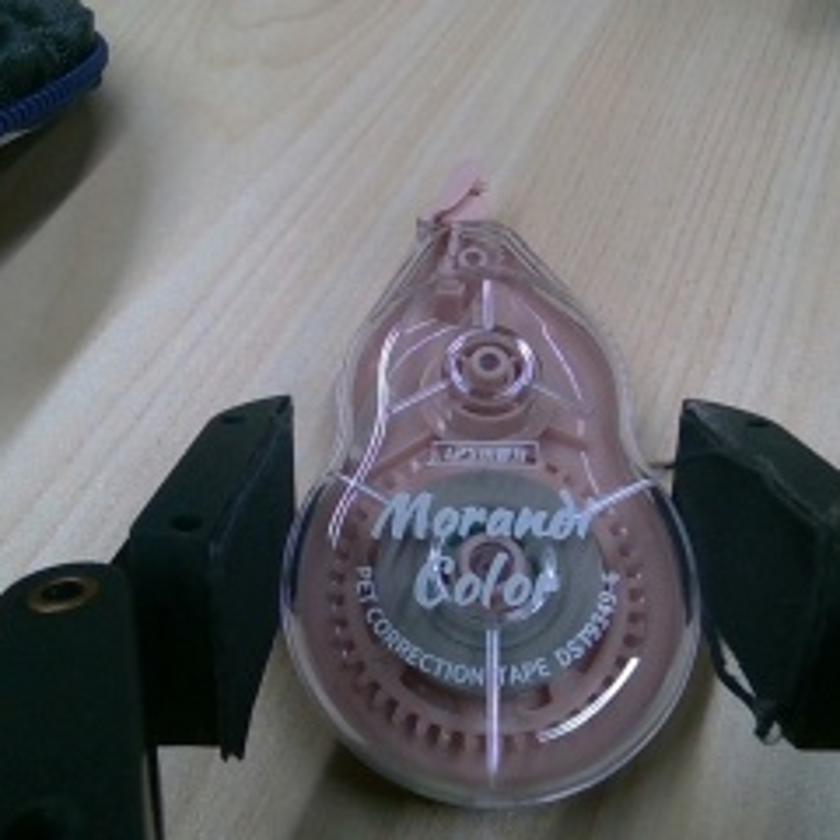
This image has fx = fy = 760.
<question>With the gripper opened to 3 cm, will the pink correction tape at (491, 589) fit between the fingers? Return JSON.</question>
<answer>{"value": false}</answer>
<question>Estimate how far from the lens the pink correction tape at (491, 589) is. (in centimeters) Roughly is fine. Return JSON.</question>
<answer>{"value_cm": 8}</answer>
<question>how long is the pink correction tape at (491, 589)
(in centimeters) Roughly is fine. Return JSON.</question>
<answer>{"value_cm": 6}</answer>
